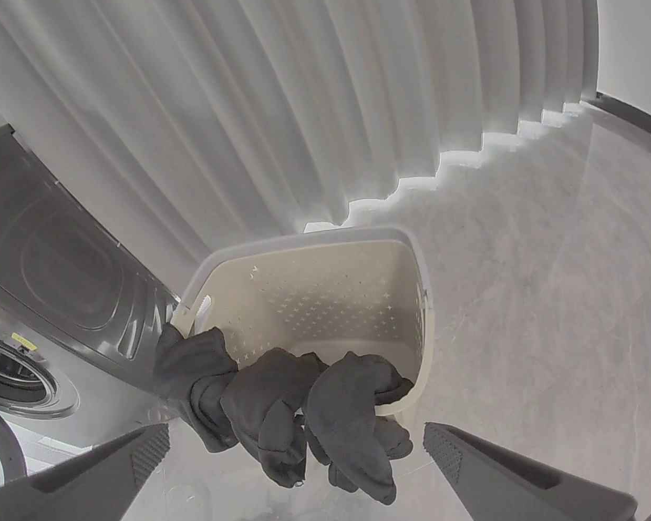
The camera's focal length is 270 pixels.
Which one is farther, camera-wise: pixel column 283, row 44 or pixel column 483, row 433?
pixel column 283, row 44

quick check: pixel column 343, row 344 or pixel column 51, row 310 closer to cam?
pixel column 51, row 310

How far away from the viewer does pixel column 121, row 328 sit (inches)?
20.8 inches

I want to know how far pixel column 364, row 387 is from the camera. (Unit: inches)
9.0 inches

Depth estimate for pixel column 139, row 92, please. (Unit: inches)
21.2 inches

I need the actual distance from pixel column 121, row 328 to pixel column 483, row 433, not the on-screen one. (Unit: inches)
32.2 inches

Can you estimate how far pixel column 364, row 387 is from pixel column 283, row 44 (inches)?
29.0 inches

